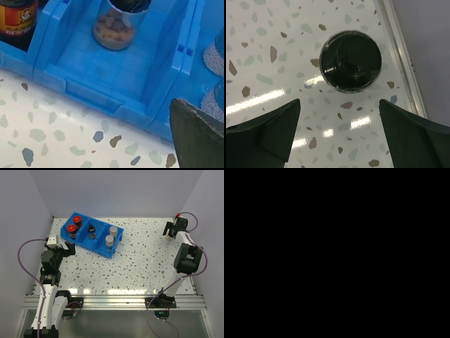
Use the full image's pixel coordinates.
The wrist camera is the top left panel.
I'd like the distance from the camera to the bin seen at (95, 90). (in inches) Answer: It's roughly 15.2 in from the lens.
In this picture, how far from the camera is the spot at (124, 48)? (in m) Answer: Roughly 0.483 m.
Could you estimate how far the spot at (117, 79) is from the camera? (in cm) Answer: The spot at (117, 79) sits about 45.9 cm away.
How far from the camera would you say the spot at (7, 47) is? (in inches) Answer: Somewhere near 14.9 in.
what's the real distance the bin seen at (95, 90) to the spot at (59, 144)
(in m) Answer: It comes to 0.079 m.
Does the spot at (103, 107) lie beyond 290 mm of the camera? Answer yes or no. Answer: Yes
